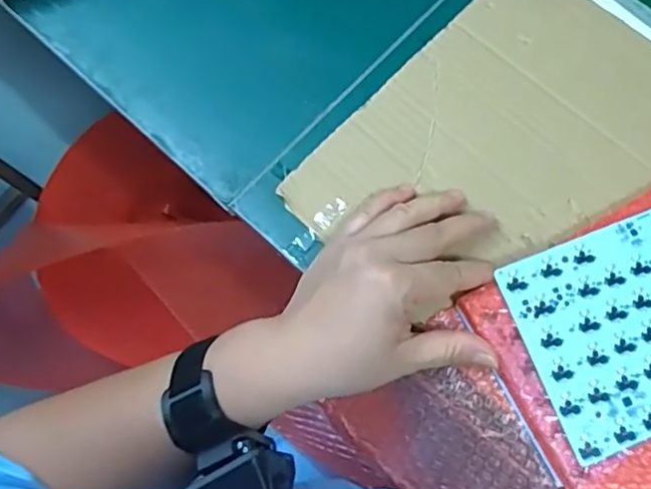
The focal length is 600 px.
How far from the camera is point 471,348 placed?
1.174 ft

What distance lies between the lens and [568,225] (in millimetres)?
395

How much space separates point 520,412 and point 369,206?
6.17 inches

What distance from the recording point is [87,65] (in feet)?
1.486

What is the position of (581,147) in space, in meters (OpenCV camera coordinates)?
(0.187, -0.071, 0.413)

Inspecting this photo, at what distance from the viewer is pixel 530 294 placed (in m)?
0.365

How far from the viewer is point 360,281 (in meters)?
0.345

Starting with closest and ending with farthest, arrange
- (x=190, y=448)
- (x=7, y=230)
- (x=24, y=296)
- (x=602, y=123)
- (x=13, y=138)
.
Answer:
(x=190, y=448), (x=602, y=123), (x=24, y=296), (x=7, y=230), (x=13, y=138)

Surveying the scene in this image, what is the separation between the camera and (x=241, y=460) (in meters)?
0.355

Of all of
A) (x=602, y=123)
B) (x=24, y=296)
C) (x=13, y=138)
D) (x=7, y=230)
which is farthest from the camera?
(x=13, y=138)

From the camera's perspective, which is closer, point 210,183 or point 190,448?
point 190,448

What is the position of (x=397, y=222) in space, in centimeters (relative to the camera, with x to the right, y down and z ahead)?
(4.7, -1.5, 37.8)

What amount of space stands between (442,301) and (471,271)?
28 mm

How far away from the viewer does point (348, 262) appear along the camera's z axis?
35.6 cm

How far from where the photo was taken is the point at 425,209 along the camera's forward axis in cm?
38.0

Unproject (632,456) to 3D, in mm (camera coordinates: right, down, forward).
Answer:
(178, 121, 343)

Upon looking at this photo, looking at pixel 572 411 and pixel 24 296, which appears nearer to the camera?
pixel 572 411

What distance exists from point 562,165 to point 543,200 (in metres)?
0.032

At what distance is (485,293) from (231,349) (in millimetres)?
158

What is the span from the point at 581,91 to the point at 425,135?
126 millimetres

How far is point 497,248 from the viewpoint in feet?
1.291

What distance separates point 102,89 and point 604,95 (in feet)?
1.227

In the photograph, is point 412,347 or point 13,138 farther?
point 13,138
